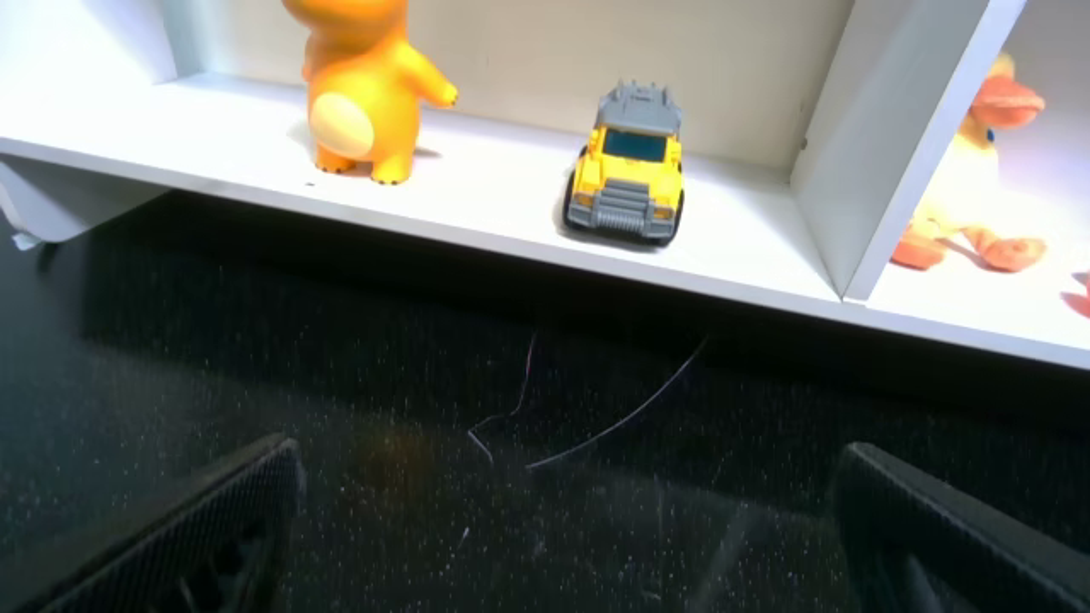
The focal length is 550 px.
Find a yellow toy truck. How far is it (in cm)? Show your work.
Location: (625, 188)
Endpoints: (582, 151), (681, 169)
Size in the image = √((681 − 582)² + (169 − 151)²) = 101 px
Actual size ≈ 5.3 cm
Distance = focal length × actual size ÷ size in the image = 550 × 5.3 ÷ 101 = 28.9 cm
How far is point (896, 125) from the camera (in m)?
0.273
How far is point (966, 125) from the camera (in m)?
0.315
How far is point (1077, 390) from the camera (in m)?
0.400
